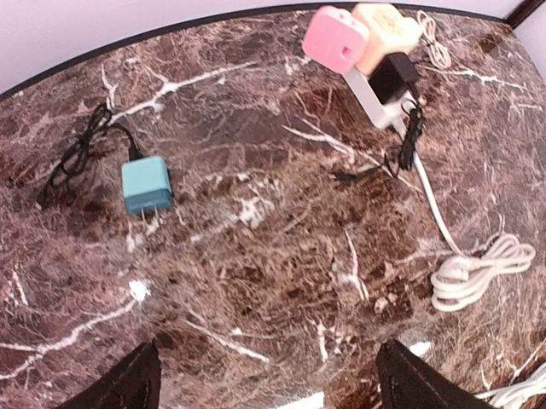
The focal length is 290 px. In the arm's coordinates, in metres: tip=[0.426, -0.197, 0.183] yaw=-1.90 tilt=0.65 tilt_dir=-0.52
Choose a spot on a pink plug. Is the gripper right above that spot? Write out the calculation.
Pink plug: at (336, 37)
Where the gripper would land: (246, 306)
Error right in the image ≈ 0.080 m
Error up in the image ≈ 0.241 m
Image right, in the arm's axes = (cos(yaw), sin(yaw)) = (cos(-1.90), sin(-1.90)) = (-0.323, -0.946)
Image up, in the arm's axes = (-sin(yaw), cos(yaw)) = (0.946, -0.323)
Move = error right · image right + error up · image up = 0.080 · (-0.323, -0.946) + 0.241 · (0.946, -0.323) = (0.202, -0.154) m
Goal = tip + move = (0.426, -0.197) + (0.202, -0.154) = (0.628, -0.351) m
Length of the move = √(0.202² + (-0.154)²) = 0.254 m
Lined up (within 0.02 m)? 0.254 ≥ 0.02, so no
